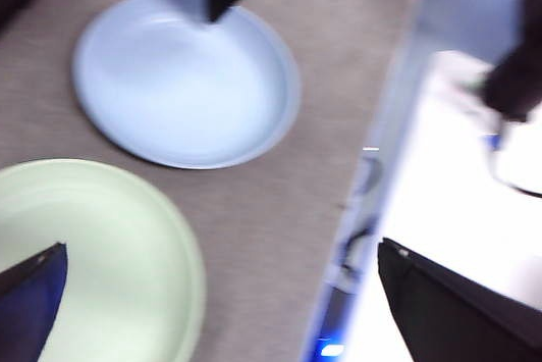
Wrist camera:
The green plate at (126, 329) never gets reached by a sideways scan starting at the image centre if the scan goes which way, right or left?
right
If the camera pans steadily, which direction, right or left, makes the green plate at (126, 329) drop out of view soonest?
right
